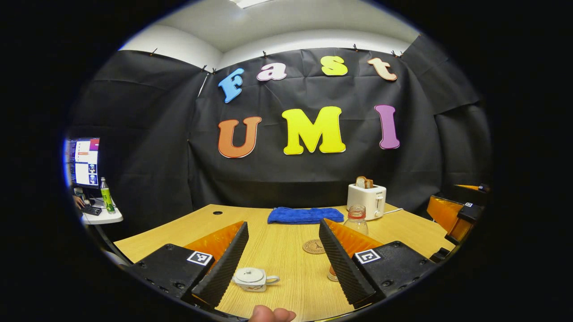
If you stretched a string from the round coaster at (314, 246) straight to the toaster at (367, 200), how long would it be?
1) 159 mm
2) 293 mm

2

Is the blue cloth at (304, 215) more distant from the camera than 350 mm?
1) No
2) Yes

2

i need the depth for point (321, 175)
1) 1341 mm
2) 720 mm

2

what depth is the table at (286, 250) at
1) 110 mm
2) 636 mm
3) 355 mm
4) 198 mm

3

